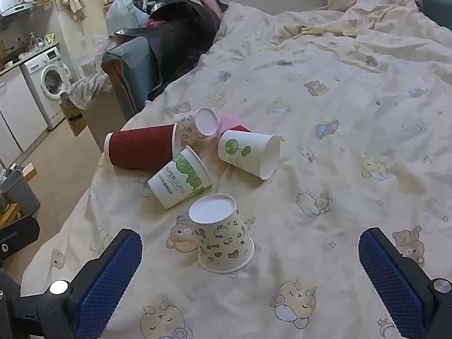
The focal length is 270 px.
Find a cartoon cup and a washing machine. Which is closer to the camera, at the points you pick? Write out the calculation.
Cartoon cup: pixel (226, 245), depth: about 27.3 cm
Washing machine: pixel (46, 74), depth: about 213.0 cm
Depths: 27.3 < 213.0
Closer to the camera: cartoon cup
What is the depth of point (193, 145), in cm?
51.9
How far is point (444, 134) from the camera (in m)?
0.394
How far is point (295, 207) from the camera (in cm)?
35.8
